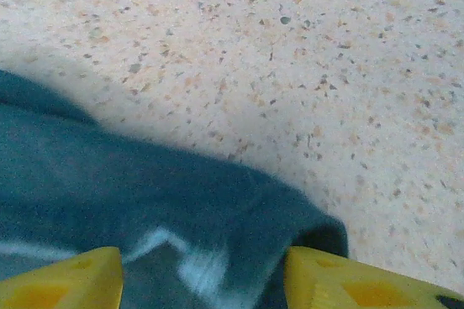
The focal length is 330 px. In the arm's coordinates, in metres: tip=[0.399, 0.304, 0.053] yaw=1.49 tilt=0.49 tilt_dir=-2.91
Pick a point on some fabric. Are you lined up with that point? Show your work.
Fabric: pixel (29, 180)
Where the gripper would land: (202, 263)
Offset right in the image ≈ -0.061 m
Offset up in the image ≈ 0.022 m
Image right, in the arm's axes = (cos(yaw), sin(yaw)) = (cos(1.49), sin(1.49)) = (0.081, 0.997)
Image up, in the arm's axes = (-sin(yaw), cos(yaw)) = (-0.997, 0.081)
Move = offset right × image right + offset up × image up = -0.061 × (0.081, 0.997) + 0.022 × (-0.997, 0.081) = (-0.027, -0.059) m
New position = tip + move = (0.399, 0.304) + (-0.027, -0.059) = (0.372, 0.245) m
Distance to move = √((-0.027)² + (-0.059)²) = 0.065 m
Lined up (within 0.02 m)? 0.065 ≥ 0.02, so no
